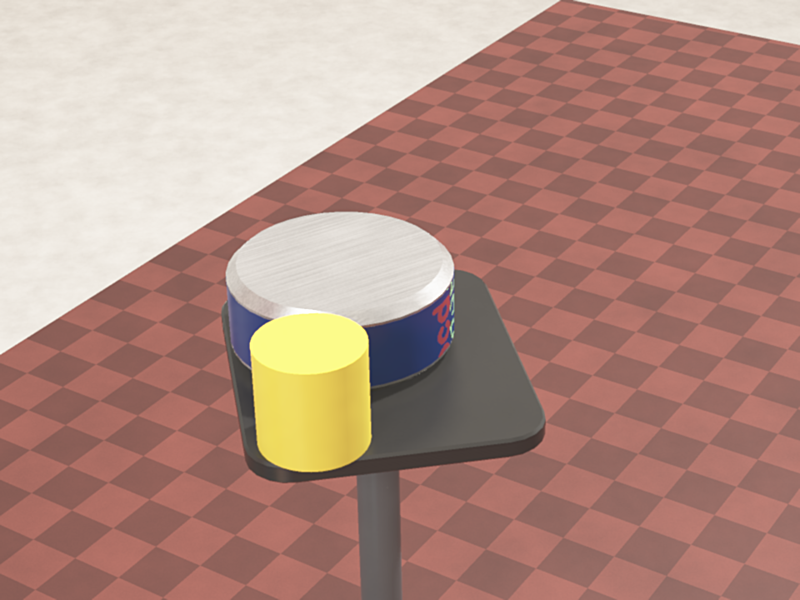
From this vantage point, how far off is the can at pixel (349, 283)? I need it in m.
around 0.608 m
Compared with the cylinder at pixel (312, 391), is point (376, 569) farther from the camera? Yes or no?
yes
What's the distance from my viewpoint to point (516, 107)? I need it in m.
around 1.350 m
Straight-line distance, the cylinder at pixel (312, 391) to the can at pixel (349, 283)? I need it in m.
around 0.068 m
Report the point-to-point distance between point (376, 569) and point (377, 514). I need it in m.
around 0.027 m
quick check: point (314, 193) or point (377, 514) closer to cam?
point (377, 514)
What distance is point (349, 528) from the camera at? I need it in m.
around 0.881 m
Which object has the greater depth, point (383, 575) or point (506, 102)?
point (506, 102)
